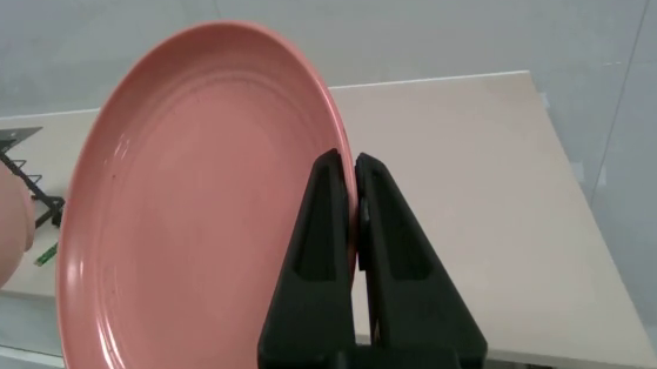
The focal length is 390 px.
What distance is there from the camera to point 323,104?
11.9 cm

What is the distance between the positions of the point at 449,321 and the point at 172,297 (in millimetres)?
135

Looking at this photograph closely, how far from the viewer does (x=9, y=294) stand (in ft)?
1.759

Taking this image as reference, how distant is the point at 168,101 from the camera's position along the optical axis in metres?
0.176

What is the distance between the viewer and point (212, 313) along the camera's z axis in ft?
0.507

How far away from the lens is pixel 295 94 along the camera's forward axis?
0.138m

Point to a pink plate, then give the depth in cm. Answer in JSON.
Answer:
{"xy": [183, 199], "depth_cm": 17.2}

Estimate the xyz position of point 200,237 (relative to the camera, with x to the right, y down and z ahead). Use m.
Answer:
(-0.056, 0.023, 0.165)

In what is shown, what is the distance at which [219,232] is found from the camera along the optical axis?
0.525ft

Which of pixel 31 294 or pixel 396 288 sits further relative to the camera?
pixel 31 294

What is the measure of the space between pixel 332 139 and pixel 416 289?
0.195 ft

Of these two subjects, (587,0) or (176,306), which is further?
(587,0)

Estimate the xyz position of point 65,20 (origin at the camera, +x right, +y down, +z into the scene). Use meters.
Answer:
(-0.644, -0.400, 0.896)

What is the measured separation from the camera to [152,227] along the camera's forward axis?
0.588ft

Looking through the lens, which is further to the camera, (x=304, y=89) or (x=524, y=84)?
(x=524, y=84)

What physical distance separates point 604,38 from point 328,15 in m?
0.513

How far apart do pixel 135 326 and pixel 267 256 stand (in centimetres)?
7.9

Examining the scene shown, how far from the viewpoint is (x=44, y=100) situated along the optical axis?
1.104m
